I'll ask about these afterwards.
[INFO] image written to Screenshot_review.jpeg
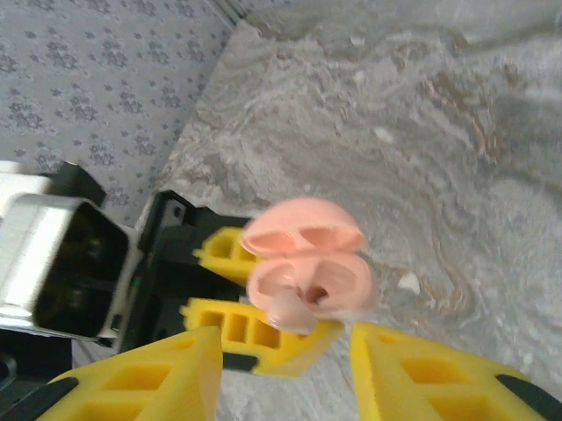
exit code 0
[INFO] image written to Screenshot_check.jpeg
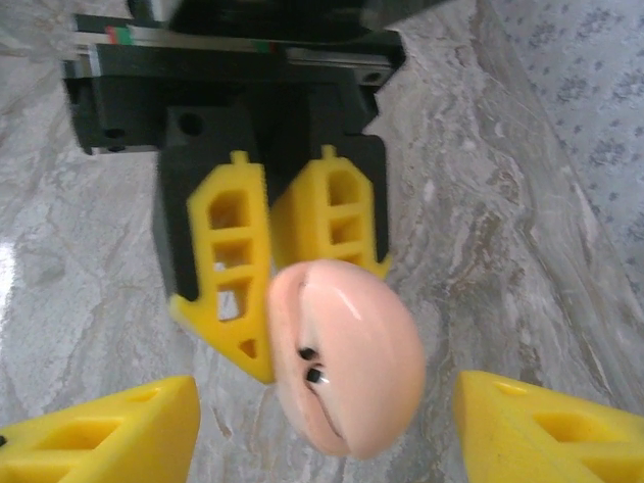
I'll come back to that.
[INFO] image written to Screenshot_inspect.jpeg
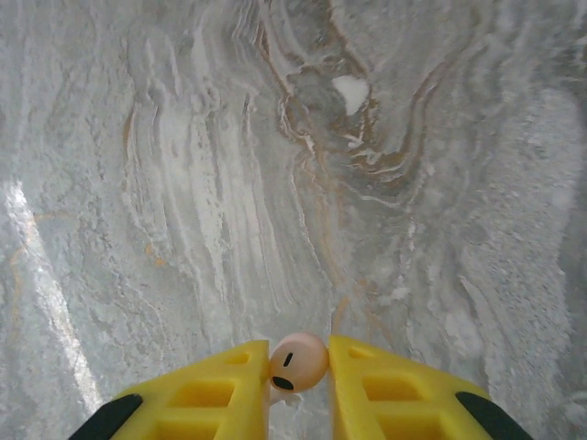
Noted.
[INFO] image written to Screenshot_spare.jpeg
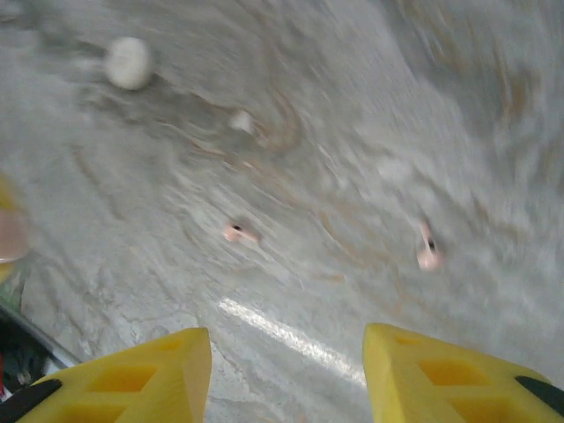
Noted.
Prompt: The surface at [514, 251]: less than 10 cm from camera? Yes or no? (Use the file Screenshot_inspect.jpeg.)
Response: No

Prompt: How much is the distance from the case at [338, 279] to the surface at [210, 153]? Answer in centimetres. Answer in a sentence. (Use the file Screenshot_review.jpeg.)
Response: The Euclidean distance from the case at [338, 279] to the surface at [210, 153] measures 52.1 cm.

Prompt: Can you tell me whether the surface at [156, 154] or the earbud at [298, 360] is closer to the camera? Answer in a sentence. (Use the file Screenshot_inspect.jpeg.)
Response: Of the surface at [156, 154] and the earbud at [298, 360], nearest the camera position is the earbud at [298, 360].

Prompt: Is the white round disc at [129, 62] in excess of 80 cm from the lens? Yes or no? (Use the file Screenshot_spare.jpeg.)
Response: No

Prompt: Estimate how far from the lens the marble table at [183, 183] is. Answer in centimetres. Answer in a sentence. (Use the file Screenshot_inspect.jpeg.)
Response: The distance between the lens and the marble table at [183, 183] is 16.7 cm.

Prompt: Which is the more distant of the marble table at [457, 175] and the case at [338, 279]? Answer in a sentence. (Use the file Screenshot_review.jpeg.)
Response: Of the pair the marble table at [457, 175] and the case at [338, 279], the one farther out is the marble table.

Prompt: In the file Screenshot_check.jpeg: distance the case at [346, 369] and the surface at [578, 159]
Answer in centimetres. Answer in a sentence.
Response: Taking depth into account, the case at [346, 369] and the surface at [578, 159] are 63.8 cm apart.

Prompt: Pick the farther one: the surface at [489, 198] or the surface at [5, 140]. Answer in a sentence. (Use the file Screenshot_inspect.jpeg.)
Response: Comparing the surface at [5, 140] and the surface at [489, 198], the more distant object is the surface at [489, 198].

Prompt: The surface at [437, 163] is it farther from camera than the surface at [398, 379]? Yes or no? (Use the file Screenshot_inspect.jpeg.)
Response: Yes

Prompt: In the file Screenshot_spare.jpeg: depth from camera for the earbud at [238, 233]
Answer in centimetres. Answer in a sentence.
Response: In camera coordinates, the earbud at [238, 233] has a depth of 28.7 cm.

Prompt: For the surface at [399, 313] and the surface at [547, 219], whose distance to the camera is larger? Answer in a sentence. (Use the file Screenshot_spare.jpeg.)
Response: Checking the surface at [399, 313] against the surface at [547, 219], the farther from the camera turns out to be the surface at [399, 313].

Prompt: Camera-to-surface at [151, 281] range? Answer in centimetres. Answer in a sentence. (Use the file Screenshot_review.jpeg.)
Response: The distance from the camera to the surface at [151, 281] is 15.8 cm.

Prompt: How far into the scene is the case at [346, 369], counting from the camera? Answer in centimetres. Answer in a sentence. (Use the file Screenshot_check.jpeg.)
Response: The distance between the lens and the case at [346, 369] is 9.0 cm.

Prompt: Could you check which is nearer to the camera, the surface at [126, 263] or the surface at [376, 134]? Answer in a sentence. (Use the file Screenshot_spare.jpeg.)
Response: Between the surface at [126, 263] and the surface at [376, 134], the one that comes first in depth is the surface at [376, 134].

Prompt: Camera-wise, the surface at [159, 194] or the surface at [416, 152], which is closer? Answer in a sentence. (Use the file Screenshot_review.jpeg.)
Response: Between the surface at [159, 194] and the surface at [416, 152], the one that comes first in depth is the surface at [159, 194].

